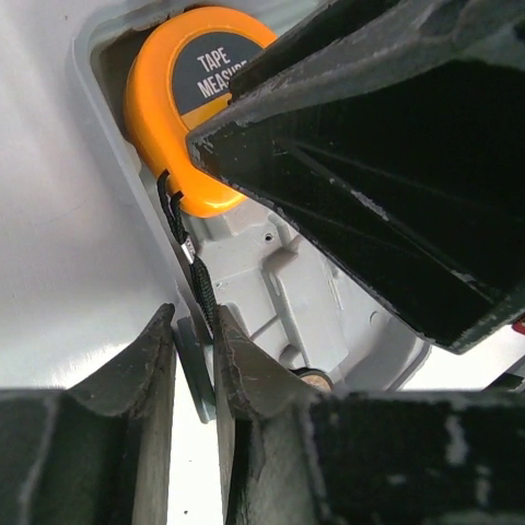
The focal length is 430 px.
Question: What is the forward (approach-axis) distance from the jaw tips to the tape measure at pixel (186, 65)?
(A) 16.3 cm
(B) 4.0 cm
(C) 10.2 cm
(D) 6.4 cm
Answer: B

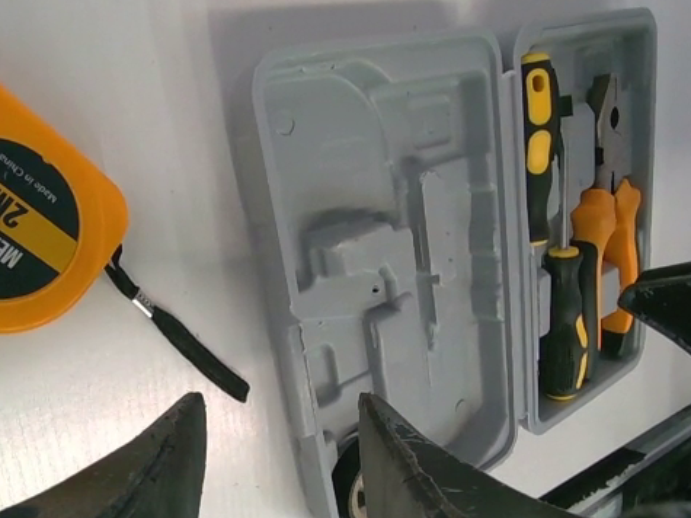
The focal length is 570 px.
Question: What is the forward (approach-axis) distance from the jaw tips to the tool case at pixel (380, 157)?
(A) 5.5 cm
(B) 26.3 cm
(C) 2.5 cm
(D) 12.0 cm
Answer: D

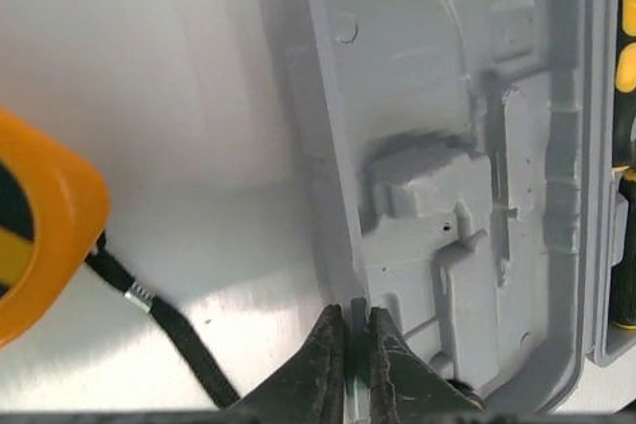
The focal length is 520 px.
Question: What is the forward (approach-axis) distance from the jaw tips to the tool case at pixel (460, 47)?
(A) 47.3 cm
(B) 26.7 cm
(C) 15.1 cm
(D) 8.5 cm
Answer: D

